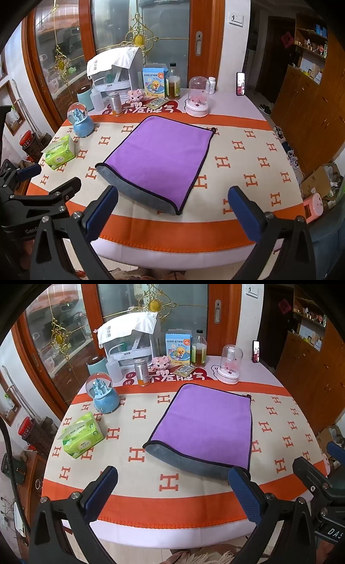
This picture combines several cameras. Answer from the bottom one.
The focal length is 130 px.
Is the camera more than 39 centimeters away from the tablecloth located at (168, 508)? True or false?

False

distance camera the surface at (211, 410)

Around 42.9 centimeters

What distance separates the surface at (113, 536) from the camera?

Around 22.2 centimeters

Which is farther from the spot the photo was taken from, the surface at (120, 341) or the surface at (133, 511)?

The surface at (120, 341)

From where this photo was taken, how far away is the surface at (266, 491)?

Around 26.5 centimeters

